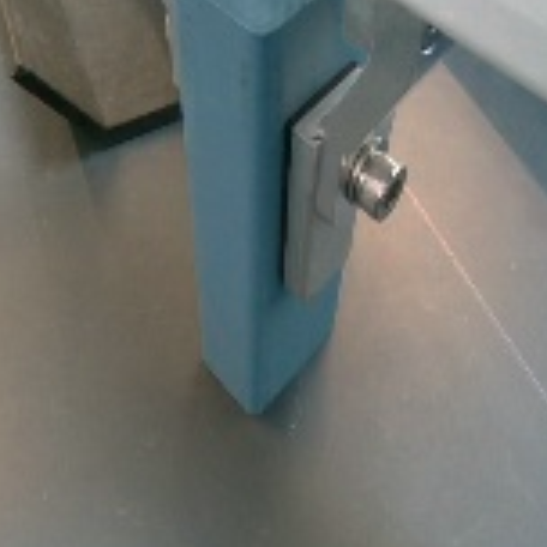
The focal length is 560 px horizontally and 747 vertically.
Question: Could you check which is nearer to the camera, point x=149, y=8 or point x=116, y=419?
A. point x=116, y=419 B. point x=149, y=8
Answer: A

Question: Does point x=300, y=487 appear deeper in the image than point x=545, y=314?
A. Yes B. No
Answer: B

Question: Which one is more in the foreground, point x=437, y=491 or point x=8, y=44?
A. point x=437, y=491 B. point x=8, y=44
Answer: A

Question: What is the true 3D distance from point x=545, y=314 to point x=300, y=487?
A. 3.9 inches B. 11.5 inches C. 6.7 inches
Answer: A

